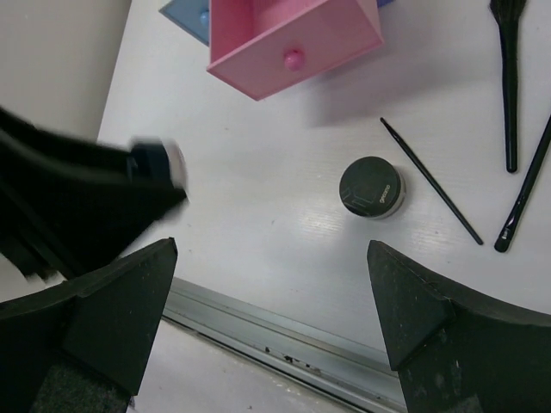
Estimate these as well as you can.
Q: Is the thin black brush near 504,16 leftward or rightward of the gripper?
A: Right.
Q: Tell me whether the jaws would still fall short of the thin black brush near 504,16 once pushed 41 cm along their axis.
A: No.
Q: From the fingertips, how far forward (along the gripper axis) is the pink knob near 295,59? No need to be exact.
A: 21 cm.
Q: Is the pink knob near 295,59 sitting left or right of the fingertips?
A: Right.
